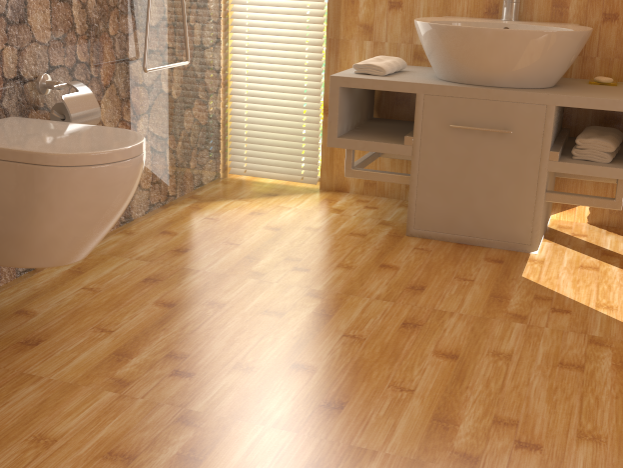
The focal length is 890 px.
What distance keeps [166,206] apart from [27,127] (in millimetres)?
1157

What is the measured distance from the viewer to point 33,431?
189 cm

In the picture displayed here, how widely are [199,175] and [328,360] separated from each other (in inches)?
67.1

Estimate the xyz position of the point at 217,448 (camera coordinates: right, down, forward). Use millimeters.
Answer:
(-197, 448, 1851)

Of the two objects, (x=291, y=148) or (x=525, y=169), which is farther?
(x=291, y=148)

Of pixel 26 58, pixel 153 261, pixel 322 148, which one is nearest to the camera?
pixel 26 58

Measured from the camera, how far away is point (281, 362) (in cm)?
225

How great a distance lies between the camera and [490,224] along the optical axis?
3195 mm

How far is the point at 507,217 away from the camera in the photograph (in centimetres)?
317

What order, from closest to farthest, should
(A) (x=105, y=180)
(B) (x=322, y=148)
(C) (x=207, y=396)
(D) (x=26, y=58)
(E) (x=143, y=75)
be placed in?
(C) (x=207, y=396) < (A) (x=105, y=180) < (D) (x=26, y=58) < (E) (x=143, y=75) < (B) (x=322, y=148)

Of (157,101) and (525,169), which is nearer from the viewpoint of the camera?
(525,169)

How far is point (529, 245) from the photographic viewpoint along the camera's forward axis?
10.4 ft

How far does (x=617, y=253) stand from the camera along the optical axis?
3.21 m

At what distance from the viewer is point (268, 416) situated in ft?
6.52

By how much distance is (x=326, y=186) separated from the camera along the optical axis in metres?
3.91

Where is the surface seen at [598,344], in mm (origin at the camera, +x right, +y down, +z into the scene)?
(789, 303, 2435)

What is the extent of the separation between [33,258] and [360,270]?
109cm

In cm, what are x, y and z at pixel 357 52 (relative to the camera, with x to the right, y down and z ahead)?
(19, -76, 370)

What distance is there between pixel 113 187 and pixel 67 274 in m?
0.67

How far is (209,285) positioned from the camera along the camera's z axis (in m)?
2.75

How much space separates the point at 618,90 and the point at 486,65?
50 centimetres

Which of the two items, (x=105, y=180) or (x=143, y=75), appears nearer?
(x=105, y=180)

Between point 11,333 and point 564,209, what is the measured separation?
2229 millimetres
